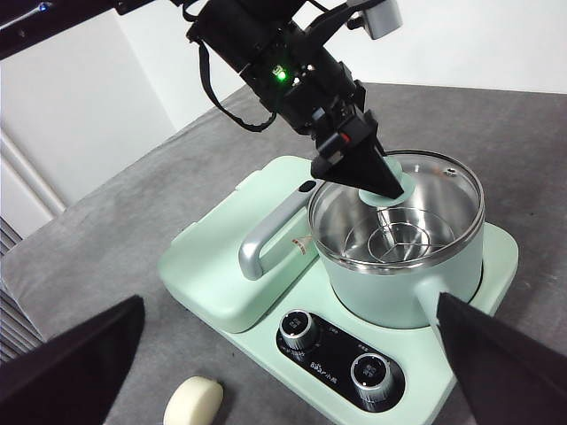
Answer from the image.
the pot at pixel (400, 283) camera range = 0.327 m
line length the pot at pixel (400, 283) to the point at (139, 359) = 0.355 m
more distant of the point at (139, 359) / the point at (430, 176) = the point at (139, 359)
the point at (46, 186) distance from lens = 1.478 m
